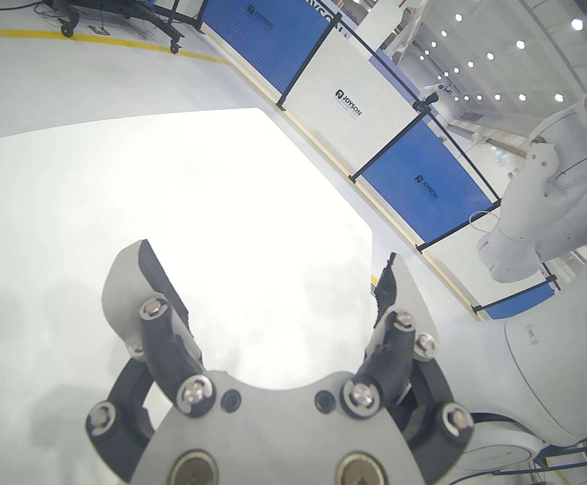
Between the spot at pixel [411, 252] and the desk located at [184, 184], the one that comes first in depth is the desk located at [184, 184].
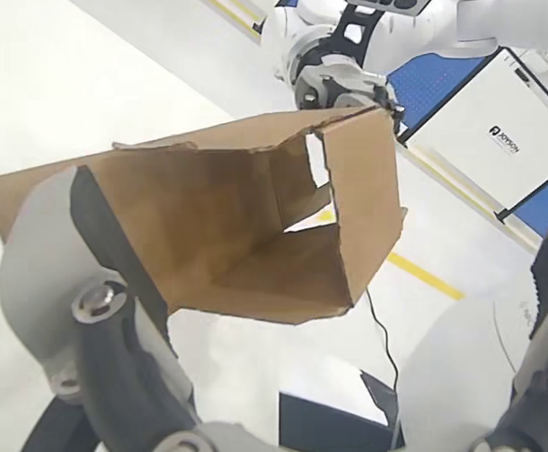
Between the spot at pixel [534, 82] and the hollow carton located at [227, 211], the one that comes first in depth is the hollow carton located at [227, 211].
